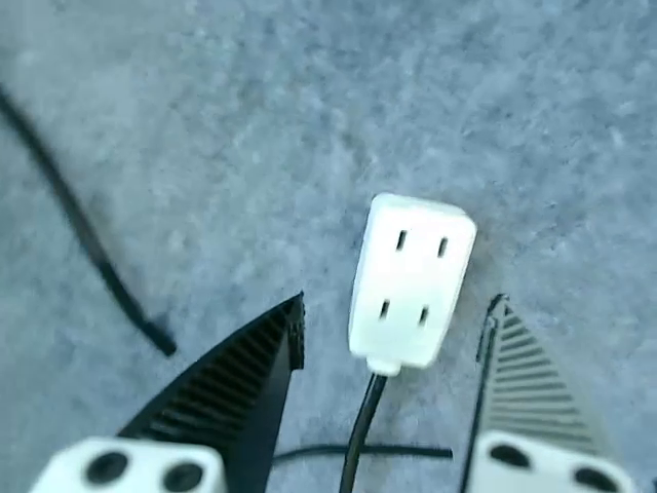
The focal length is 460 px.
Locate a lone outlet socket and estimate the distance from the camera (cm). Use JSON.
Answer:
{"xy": [411, 279], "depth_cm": 13.0}

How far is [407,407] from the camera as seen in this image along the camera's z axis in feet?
0.602

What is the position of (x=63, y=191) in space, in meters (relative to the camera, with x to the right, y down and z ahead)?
(-0.085, -0.019, 0.149)

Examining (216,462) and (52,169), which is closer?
(216,462)

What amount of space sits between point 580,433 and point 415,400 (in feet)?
0.349

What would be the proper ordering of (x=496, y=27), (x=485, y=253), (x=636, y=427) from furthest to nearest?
(x=636, y=427) → (x=485, y=253) → (x=496, y=27)

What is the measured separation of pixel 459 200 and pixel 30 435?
20.0 cm

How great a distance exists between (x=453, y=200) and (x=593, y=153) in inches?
1.70

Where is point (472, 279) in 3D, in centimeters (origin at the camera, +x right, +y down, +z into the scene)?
(5.0, 1.0, 15.9)

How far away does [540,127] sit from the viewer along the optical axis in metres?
0.138

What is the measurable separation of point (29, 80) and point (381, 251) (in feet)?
0.374

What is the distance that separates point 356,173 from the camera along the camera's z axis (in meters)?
0.144

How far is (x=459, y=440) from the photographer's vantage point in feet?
0.624

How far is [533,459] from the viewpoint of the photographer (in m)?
0.074

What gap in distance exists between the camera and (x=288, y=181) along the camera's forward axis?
0.146 metres

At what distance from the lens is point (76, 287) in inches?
6.48

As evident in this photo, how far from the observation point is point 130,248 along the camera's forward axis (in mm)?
157

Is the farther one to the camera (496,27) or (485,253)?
(485,253)
